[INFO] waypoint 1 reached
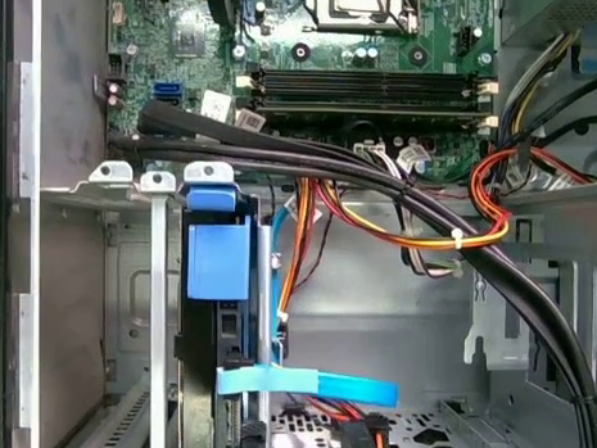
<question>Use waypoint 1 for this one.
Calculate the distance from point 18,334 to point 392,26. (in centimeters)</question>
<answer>About 27.4 cm apart.</answer>
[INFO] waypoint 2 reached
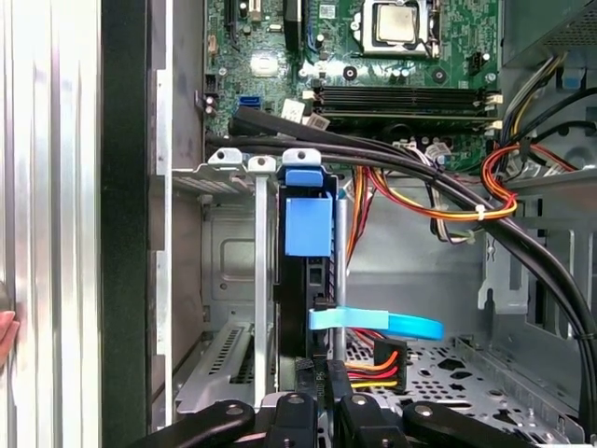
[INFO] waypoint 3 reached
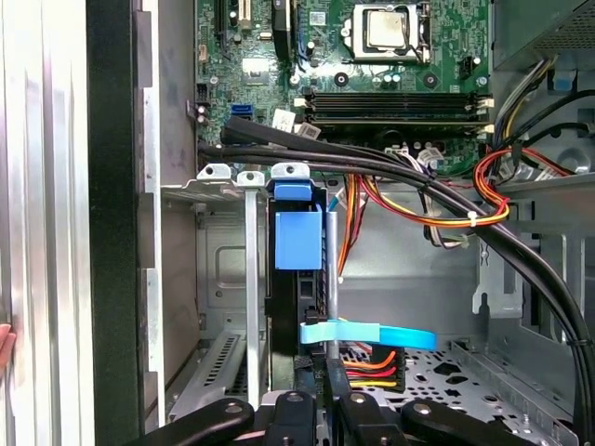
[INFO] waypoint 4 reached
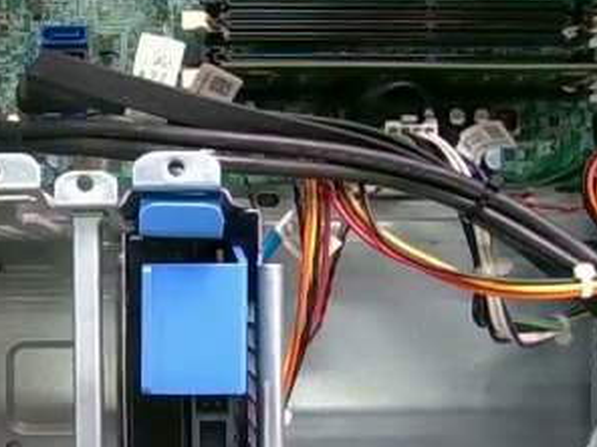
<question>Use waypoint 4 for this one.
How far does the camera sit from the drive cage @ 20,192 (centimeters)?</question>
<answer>It's about 15.3 cm away.</answer>
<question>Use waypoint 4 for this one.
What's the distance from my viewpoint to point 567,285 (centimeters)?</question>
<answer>22.7 cm or so.</answer>
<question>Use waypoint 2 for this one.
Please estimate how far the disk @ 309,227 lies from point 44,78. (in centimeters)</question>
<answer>Roughly 30.1 cm.</answer>
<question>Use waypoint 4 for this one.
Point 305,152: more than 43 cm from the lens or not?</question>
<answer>No</answer>
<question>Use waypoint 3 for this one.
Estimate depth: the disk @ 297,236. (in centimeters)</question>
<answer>That's 16.5 cm.</answer>
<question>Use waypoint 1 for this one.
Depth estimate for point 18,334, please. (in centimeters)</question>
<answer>I'd estimate 16.1 cm.</answer>
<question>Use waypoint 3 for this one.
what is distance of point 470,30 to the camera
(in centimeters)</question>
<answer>About 30.7 cm from the camera.</answer>
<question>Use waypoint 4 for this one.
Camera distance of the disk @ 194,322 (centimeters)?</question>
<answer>15.4 cm, roughly.</answer>
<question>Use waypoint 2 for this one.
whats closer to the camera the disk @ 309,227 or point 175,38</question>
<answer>the disk @ 309,227</answer>
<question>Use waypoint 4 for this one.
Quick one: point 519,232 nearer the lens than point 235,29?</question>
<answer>Yes</answer>
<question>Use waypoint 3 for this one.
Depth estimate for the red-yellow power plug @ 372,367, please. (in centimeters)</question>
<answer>It's about 17.5 cm away.</answer>
